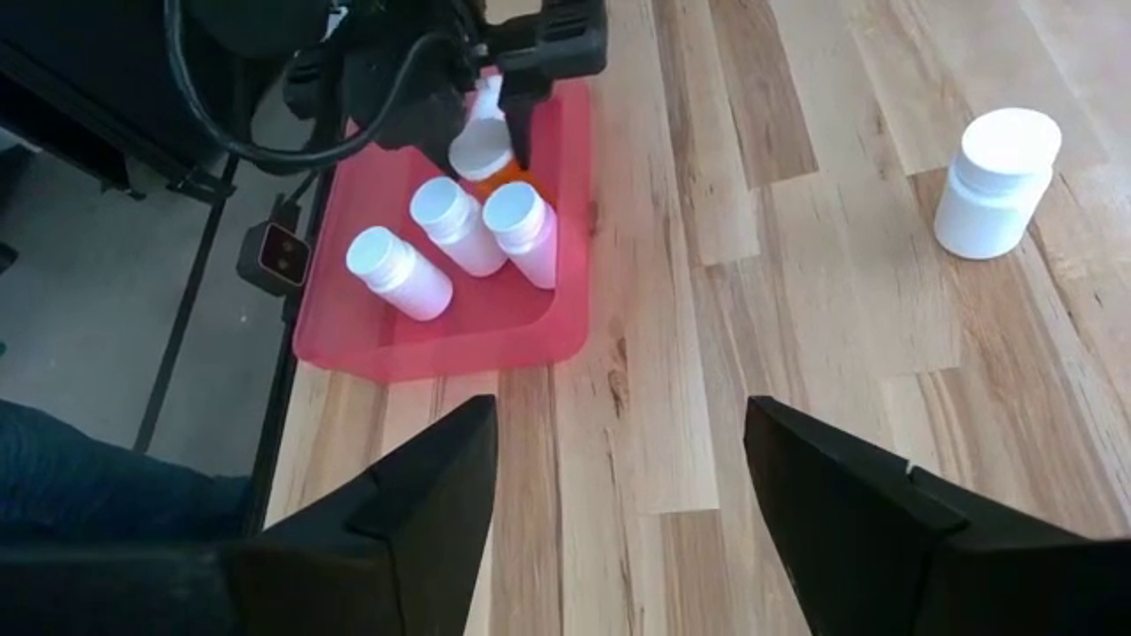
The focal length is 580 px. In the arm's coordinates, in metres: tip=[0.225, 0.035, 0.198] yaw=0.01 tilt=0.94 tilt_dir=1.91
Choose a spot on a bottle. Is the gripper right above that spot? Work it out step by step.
Bottle: pixel (999, 177)
Going straight down, the gripper lands at: (770, 549)
Offset right in the picture ≈ 0.125 m
Offset up in the picture ≈ 0.136 m
Picture right, in the arm's axes = (cos(yaw), sin(yaw)) = (cos(0.01), sin(0.01)) = (1.000, 0.010)
Picture up, in the arm's axes = (-sin(yaw), cos(yaw)) = (-0.010, 1.000)
Move = offset right · picture right + offset up · picture up = 0.125 · (1.000, 0.010) + 0.136 · (-0.010, 1.000) = (0.124, 0.137) m
Target = tip + move = (0.225, 0.035) + (0.124, 0.137) = (0.349, 0.172) m
Length of the move = √(0.124² + 0.137²) = 0.185 m
Lined up (within 0.02 m)? 0.185 ≥ 0.02, so no
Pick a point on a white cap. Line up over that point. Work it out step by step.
White cap: pixel (1011, 140)
Going straight down, the gripper lands at: (770, 549)
Offset right in the picture ≈ 0.134 m
Offset up in the picture ≈ 0.151 m
Picture right, in the arm's axes = (cos(yaw), sin(yaw)) = (cos(0.01), sin(0.01)) = (1.000, 0.010)
Picture up, in the arm's axes = (-sin(yaw), cos(yaw)) = (-0.010, 1.000)
Move = offset right · picture right + offset up · picture up = 0.134 · (1.000, 0.010) + 0.151 · (-0.010, 1.000) = (0.132, 0.152) m
Target = tip + move = (0.225, 0.035) + (0.132, 0.152) = (0.357, 0.187) m
Length of the move = √(0.132² + 0.152²) = 0.201 m
Lined up before moving (within 0.02 m)? 0.201 ≥ 0.02, so no
